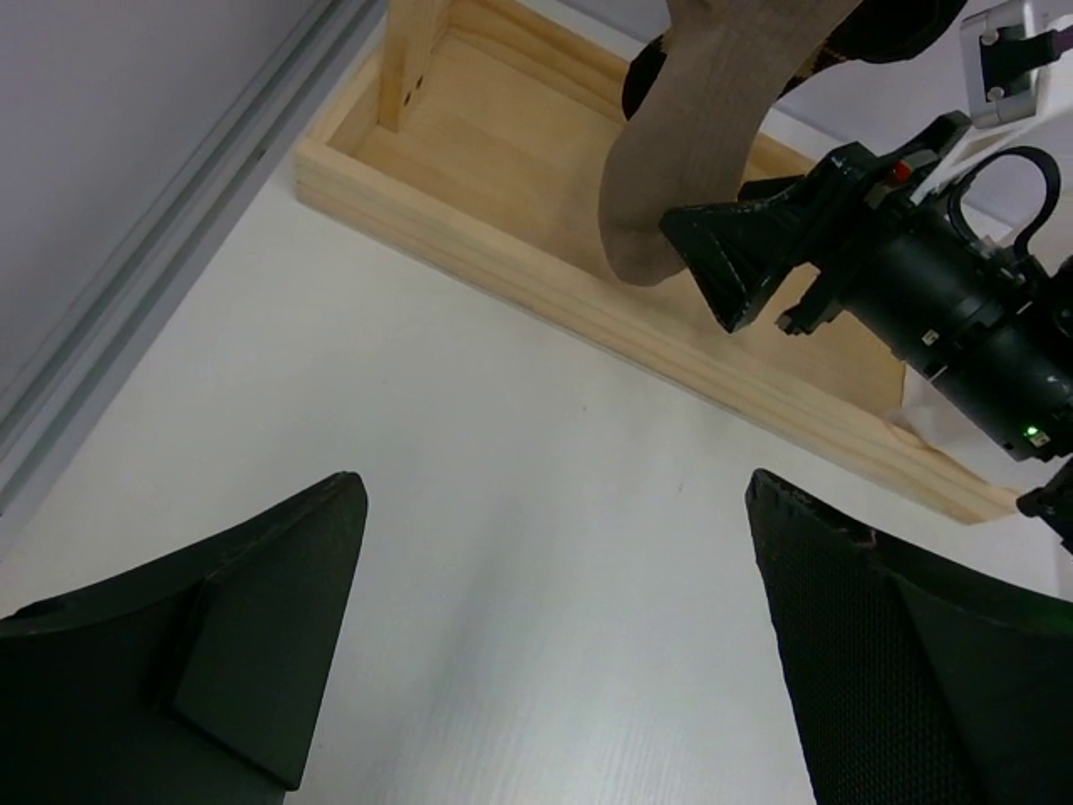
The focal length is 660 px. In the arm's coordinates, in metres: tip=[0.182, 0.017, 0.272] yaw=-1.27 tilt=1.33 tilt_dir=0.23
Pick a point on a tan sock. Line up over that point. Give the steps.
Tan sock: at (679, 155)
Spot straight below the gripper: (423, 623)
Error right in the image ≈ 0.090 m
Error up in the image ≈ 0.206 m
Image right, in the arm's axes = (cos(yaw), sin(yaw)) = (cos(-1.27), sin(-1.27)) = (0.296, -0.955)
Image up, in the arm's axes = (-sin(yaw), cos(yaw)) = (0.955, 0.296)
Move = error right · image right + error up · image up = 0.090 · (0.296, -0.955) + 0.206 · (0.955, 0.296) = (0.223, -0.025) m
Target = tip + move = (0.182, 0.017) + (0.223, -0.025) = (0.405, -0.008) m
Distance to move = √(0.223² + (-0.025)²) = 0.224 m
Already lined up (within 0.02 m)? 0.224 ≥ 0.02, so no
